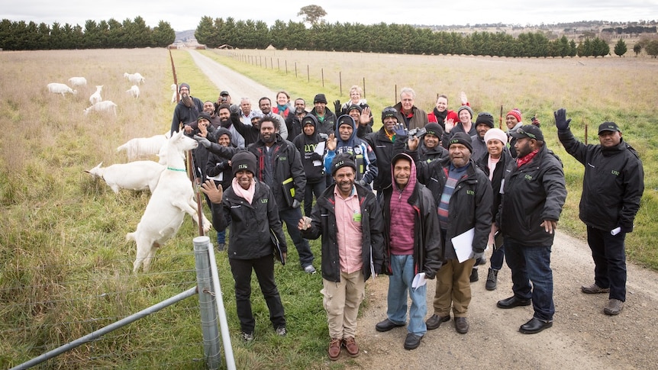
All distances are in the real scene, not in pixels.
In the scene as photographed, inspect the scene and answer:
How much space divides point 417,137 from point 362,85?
1910 cm

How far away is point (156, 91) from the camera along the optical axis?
70.5 feet

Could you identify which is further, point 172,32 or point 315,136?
point 172,32

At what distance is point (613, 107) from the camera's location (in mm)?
17766

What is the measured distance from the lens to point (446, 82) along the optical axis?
2533 centimetres

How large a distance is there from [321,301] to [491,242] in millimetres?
2304

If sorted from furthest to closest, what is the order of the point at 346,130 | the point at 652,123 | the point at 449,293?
the point at 652,123 → the point at 346,130 → the point at 449,293

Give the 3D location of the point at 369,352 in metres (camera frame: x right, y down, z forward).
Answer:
(0.43, 1.80, 4.56)

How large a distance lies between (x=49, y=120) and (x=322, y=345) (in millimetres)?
14109

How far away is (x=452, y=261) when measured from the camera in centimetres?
482

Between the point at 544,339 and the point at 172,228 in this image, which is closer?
the point at 544,339

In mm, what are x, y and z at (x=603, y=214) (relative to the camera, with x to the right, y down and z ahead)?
(3268, 355, 5066)

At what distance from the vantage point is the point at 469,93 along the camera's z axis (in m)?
20.5

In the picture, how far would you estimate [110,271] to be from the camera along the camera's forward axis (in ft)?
19.2

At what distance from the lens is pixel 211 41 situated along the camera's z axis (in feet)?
255

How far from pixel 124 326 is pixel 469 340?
3.73 meters

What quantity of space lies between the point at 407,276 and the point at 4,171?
30.6 ft

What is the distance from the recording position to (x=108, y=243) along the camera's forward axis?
686 cm

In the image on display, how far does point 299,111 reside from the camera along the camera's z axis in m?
8.48

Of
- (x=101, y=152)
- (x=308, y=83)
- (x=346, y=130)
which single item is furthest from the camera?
(x=308, y=83)

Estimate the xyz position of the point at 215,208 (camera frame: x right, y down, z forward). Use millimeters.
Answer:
(-1092, 228, 4098)

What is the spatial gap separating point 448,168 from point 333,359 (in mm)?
2418

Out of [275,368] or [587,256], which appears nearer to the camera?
[275,368]
